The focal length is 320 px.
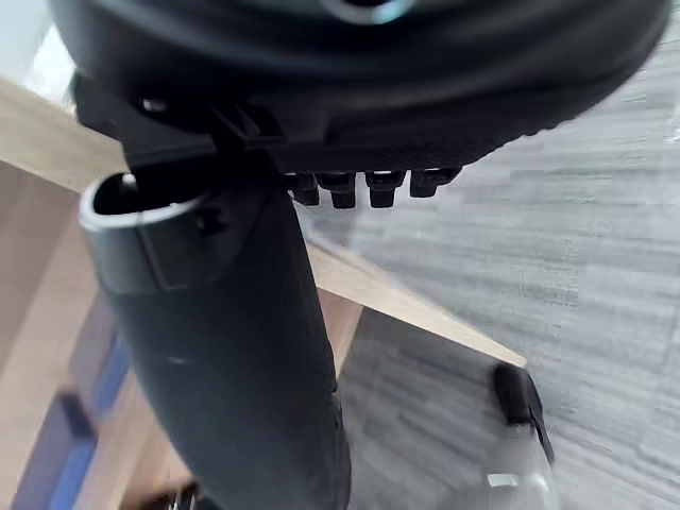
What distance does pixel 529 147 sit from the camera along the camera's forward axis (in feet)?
2.456

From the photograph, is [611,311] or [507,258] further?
[507,258]

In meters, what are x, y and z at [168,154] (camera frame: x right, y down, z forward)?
(-0.029, -0.017, 0.053)

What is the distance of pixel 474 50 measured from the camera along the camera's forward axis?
4.3 centimetres

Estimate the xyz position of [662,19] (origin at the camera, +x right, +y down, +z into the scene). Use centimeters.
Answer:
(5.2, -3.9, 5.0)

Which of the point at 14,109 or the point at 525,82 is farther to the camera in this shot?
the point at 14,109

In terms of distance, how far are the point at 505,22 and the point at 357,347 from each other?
853 millimetres

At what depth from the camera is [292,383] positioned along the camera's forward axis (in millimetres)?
72

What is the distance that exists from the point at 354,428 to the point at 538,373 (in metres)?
0.441

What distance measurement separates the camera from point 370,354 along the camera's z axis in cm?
82.6

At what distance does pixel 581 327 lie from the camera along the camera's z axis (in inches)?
23.53

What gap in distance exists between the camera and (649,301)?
55.5cm

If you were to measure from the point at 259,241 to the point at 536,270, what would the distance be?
73.4 centimetres

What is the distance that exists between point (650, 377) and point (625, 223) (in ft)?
0.914

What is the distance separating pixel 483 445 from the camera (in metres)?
0.632

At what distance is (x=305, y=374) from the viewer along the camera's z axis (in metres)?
0.074

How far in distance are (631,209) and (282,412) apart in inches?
30.87

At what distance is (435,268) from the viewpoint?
794 mm

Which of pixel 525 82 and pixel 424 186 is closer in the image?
pixel 525 82

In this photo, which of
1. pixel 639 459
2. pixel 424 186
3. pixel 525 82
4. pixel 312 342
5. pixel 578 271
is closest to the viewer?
pixel 525 82

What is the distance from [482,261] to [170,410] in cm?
75.3

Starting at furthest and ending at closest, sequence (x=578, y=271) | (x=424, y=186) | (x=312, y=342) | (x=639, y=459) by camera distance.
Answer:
(x=578, y=271), (x=639, y=459), (x=424, y=186), (x=312, y=342)

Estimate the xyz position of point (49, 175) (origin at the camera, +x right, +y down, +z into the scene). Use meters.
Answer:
(-0.092, -0.026, 0.098)
